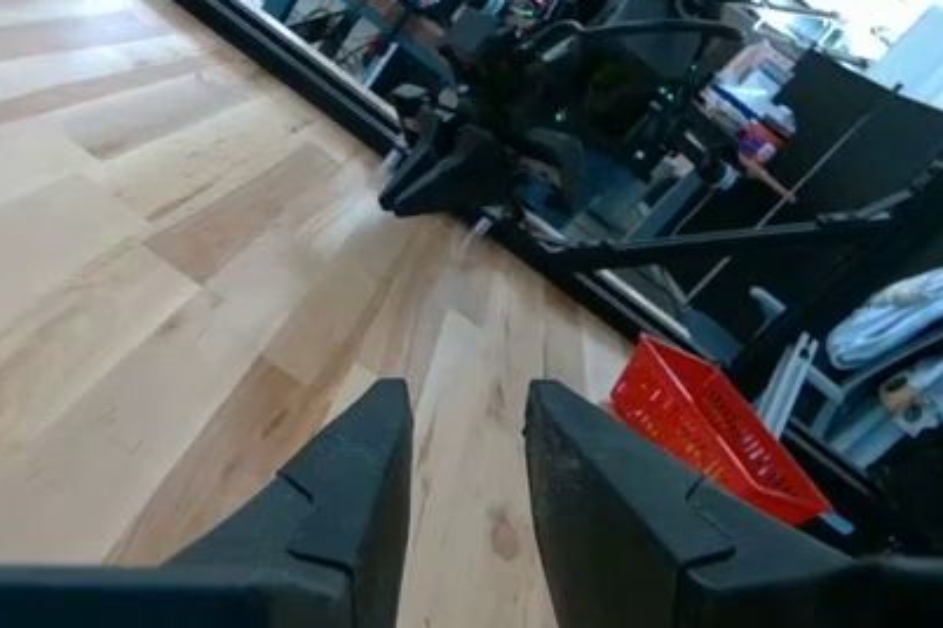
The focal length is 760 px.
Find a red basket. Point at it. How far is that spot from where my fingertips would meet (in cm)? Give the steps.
Where the fingertips would meet: pixel (476, 421), depth ≈ 11.0 cm
Red basket: pixel (674, 397), depth ≈ 55.9 cm
Ahead = object depth - fingertip depth = 55.9 - 11.0 = 44.9 cm
Right of the fingertips ≈ 18.7 cm
Down from the fingertips ≈ 6.1 cm
Distance = sqrt(ahead^2 + right^2 + down^2) = sqrt(44.9^2 + 18.7^2 + 6.1^2) = 49.0 cm
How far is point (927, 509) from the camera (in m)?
0.78
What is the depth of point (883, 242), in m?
0.70
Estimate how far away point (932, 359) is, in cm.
201.5
